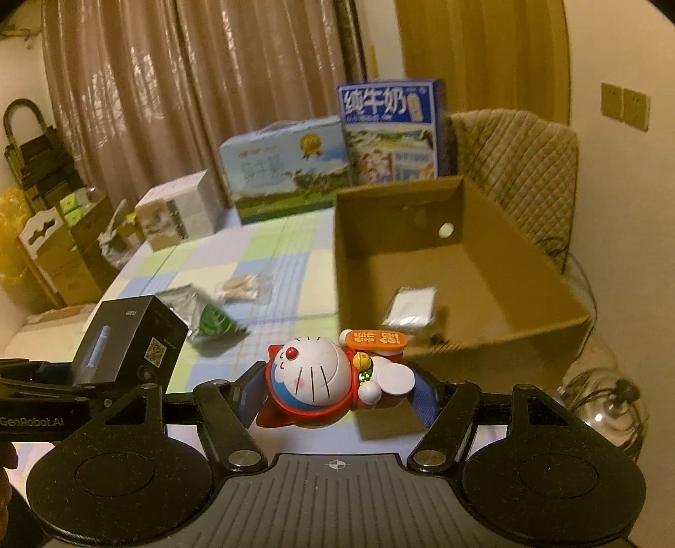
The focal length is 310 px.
For this image, determine the depth of the Doraemon figurine seen at column 320, row 379. Around 11.5 cm
For this image, determine the depth of the cardboard box seen at column 527, row 269. Around 29.9 cm
For this image, determine the depth of the spot at pixel column 344, row 389. Around 11.7 cm
For this image, determine the depth of the spot at pixel column 303, row 157. Around 62.8 cm
For this image, determine the depth of the spot at pixel column 121, row 128. Around 126.1 cm
